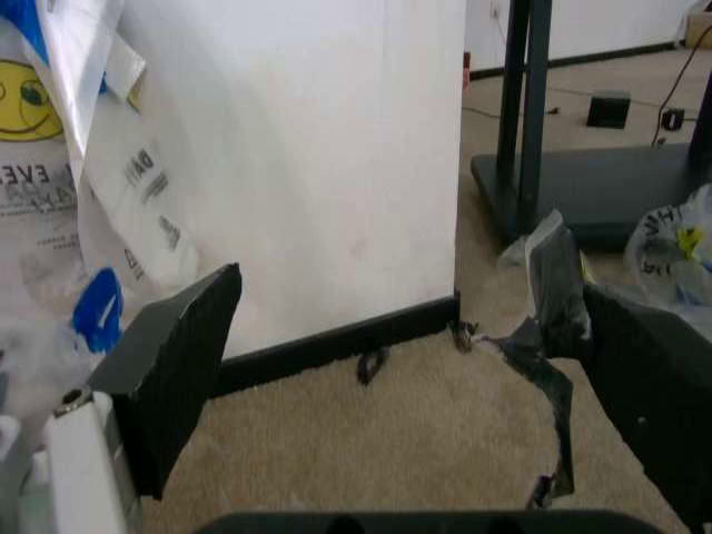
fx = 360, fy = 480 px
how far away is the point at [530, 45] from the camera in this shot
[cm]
78.3 centimetres
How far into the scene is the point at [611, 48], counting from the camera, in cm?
273.6 centimetres
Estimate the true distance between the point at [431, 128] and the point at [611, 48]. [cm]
310.0 centimetres
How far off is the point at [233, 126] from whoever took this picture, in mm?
477 millimetres
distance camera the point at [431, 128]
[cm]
54.7 centimetres
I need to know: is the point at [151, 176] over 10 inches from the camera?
Yes
